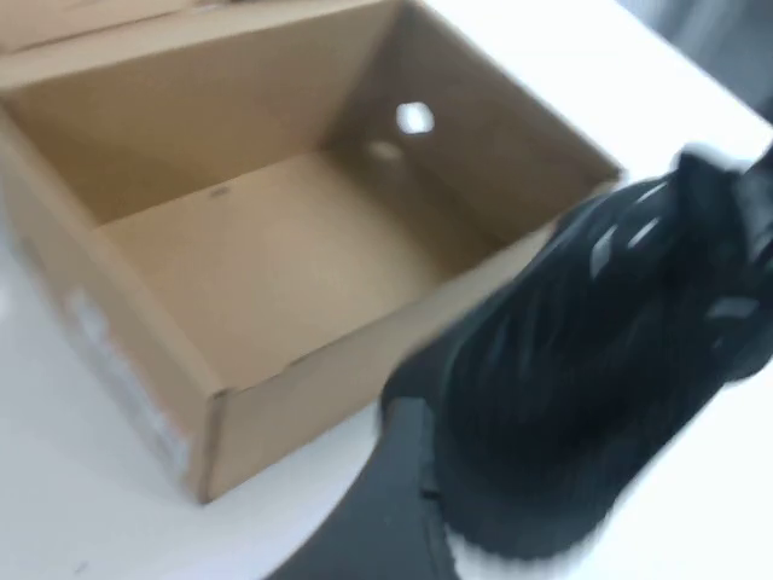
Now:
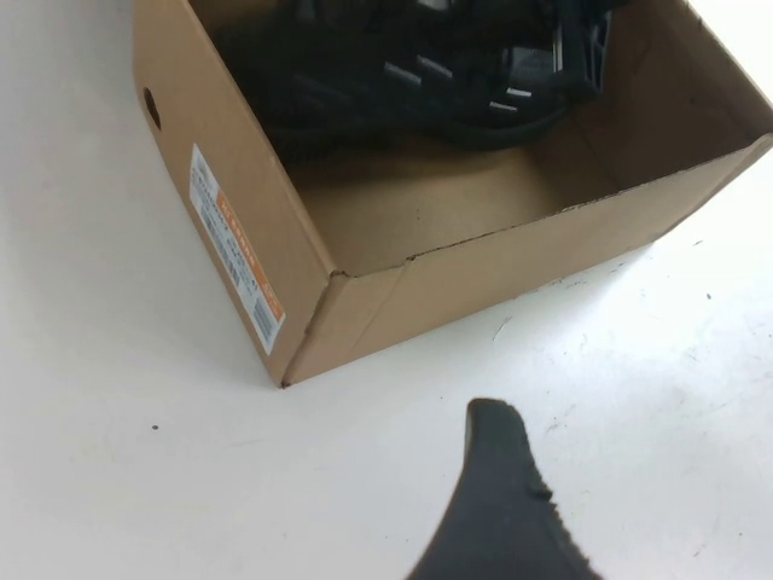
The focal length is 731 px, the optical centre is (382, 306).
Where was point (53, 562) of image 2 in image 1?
out of view
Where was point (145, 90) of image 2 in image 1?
[22, 238]
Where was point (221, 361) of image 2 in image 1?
[137, 490]
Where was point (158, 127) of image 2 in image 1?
[42, 268]
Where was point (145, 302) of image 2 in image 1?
[52, 446]
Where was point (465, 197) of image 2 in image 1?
[357, 280]
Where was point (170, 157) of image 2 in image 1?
[59, 298]
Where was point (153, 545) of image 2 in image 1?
out of view
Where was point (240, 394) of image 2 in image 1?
[161, 519]
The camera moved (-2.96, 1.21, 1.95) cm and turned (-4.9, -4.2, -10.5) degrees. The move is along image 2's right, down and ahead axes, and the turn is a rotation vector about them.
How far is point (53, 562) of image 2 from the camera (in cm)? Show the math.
Match in image 1: out of view, so can't triangulate
Depth by eye ≈ 33.4 cm
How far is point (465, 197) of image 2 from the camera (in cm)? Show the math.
Match in image 1: (357, 280)
Lens distortion: small
Corrected for the turn = (357, 280) rotated by (4.9, 4.2, 10.5) degrees = (421, 218)
Disparity in x = 421 − 465 = -44 px
Pixels from centre = 421 − 382 = 39 px
Depth = (focal length × move right − pixels from centre × move ahead) ÷ disparity = (731 × (-2.96) − 39 × 1.95) ÷ (-44) = (-2163.76 − 76.05) ÷ (-44) = -2239.81 ÷ (-44) = 50.9 cm
